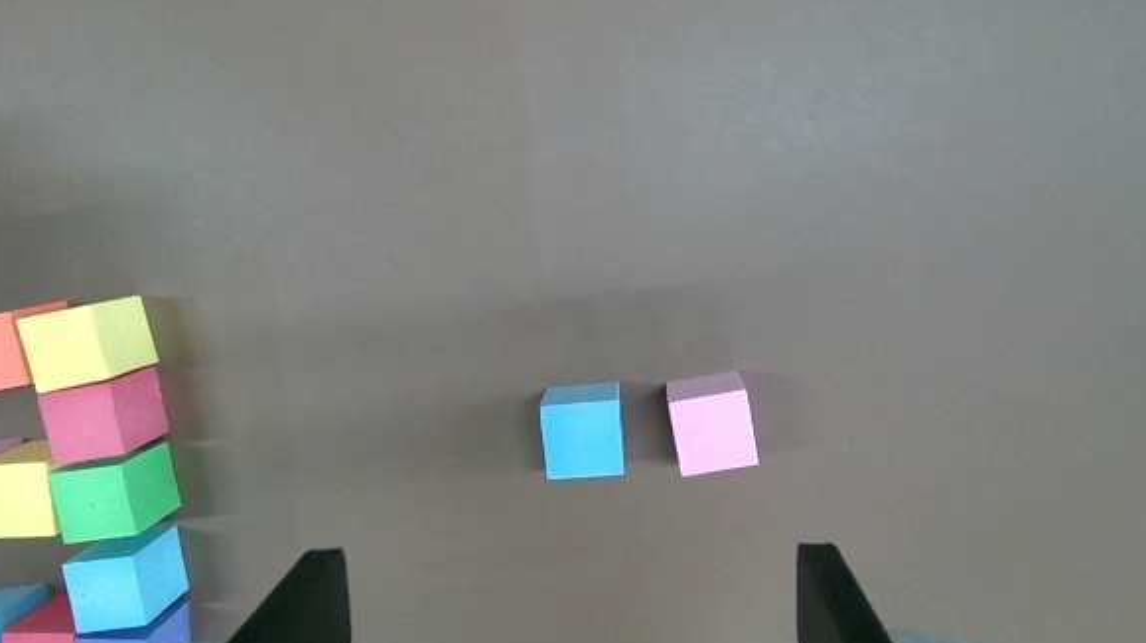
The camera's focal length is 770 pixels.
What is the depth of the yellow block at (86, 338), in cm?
58.8
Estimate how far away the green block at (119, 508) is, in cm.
61.8
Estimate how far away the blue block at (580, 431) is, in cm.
59.5
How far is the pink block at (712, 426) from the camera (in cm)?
59.6
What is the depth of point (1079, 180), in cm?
60.6
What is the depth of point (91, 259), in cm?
64.7
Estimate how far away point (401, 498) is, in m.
0.662
